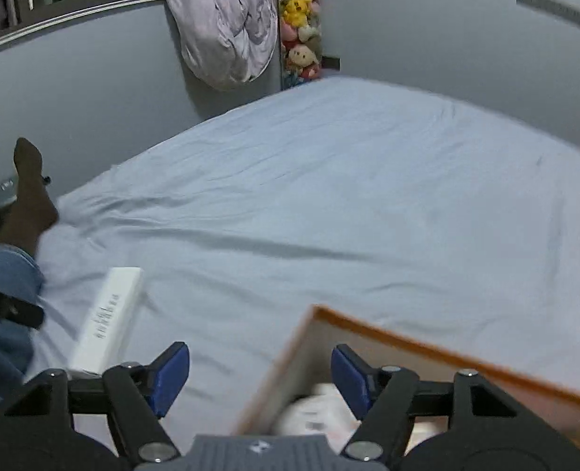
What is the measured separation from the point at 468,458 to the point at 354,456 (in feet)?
0.07

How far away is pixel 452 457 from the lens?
4.9cm

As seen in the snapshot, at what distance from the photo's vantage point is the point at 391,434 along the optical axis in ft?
0.20

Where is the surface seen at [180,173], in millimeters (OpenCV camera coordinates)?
(-172, -101, 537)

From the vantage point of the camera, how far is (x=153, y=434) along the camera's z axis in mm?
58

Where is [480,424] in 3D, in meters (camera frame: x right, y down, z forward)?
(0.041, 0.038, 0.058)

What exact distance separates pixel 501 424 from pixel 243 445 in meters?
0.05

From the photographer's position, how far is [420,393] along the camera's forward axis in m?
0.09

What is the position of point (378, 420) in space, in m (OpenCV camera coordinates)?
(0.020, 0.040, 0.068)

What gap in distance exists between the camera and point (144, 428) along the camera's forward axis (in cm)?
6.0

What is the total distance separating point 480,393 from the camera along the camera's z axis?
0.254 feet

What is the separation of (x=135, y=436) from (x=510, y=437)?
0.07 meters

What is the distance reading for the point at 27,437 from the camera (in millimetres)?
45

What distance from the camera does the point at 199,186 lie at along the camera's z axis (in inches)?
20.06

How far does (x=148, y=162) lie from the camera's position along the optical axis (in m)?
0.56
